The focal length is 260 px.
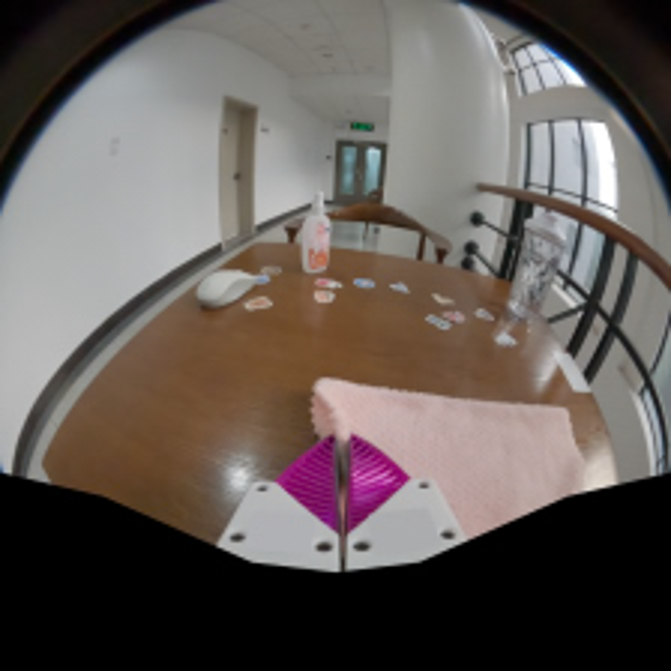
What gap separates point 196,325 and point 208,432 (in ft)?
0.597

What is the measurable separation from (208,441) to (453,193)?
5.132 feet

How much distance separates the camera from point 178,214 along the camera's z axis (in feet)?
6.504

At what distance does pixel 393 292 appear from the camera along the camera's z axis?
1.448 ft

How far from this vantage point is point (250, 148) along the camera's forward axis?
2838 mm

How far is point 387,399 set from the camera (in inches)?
8.55

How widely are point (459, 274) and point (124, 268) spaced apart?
2195mm

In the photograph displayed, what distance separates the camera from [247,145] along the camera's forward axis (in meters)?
2.811

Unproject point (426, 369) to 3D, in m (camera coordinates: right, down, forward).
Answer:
(0.101, 0.039, 0.279)

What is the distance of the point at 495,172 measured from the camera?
1119mm

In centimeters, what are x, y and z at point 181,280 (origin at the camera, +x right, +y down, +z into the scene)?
(-149.5, -52.8, 217.8)

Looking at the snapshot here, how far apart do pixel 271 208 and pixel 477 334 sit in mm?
4416

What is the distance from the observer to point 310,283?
0.449 meters

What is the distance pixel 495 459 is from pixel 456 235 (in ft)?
4.791

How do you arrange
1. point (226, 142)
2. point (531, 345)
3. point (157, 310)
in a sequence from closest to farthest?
point (531, 345), point (157, 310), point (226, 142)

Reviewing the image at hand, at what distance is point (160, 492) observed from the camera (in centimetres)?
13.6

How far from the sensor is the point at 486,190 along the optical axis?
40.95 inches

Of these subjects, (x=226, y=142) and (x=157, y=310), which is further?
(x=226, y=142)

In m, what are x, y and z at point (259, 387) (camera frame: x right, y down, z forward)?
(-0.074, 0.051, 0.243)

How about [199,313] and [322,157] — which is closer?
[199,313]

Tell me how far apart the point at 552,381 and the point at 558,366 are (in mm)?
55

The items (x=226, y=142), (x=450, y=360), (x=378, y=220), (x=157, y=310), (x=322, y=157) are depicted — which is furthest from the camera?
(x=322, y=157)

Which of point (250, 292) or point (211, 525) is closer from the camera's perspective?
point (211, 525)
